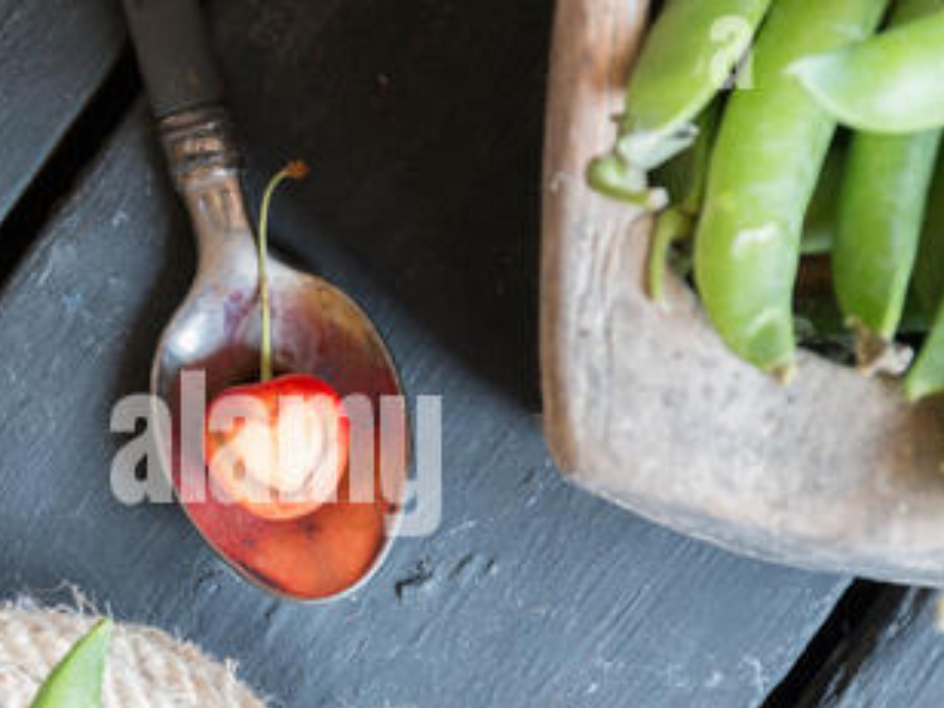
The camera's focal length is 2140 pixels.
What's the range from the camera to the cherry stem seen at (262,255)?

Approximately 361 mm.

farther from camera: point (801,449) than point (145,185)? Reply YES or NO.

NO.

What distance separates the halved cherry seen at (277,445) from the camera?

Approximately 352 mm.

